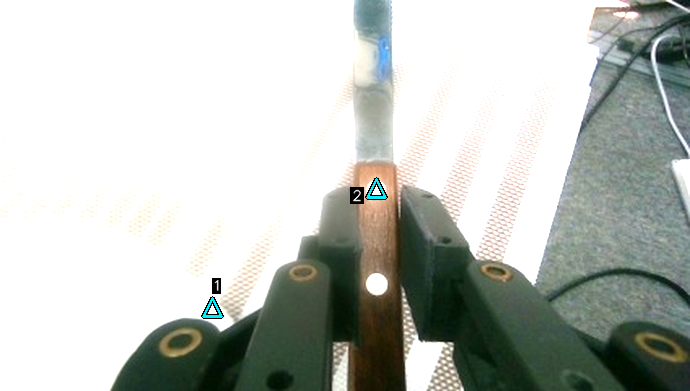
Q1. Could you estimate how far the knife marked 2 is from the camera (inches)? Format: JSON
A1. {"value_in": 3.7}

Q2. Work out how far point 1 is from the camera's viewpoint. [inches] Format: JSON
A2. {"value_in": 4.5}

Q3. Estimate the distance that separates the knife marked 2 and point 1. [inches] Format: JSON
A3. {"value_in": 2.7}

